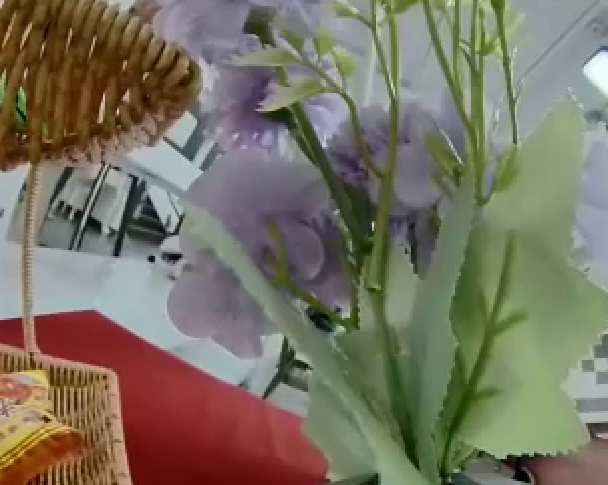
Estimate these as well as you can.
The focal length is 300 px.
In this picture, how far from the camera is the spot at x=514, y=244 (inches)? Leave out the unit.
3.0
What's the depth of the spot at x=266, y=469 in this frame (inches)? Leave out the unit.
10.1
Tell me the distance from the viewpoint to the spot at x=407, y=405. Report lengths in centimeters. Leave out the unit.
8.5
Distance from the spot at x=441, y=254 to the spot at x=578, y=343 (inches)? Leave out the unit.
1.9
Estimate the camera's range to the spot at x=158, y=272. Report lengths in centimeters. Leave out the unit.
149.8
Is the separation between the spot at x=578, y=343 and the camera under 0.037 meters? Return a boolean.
false
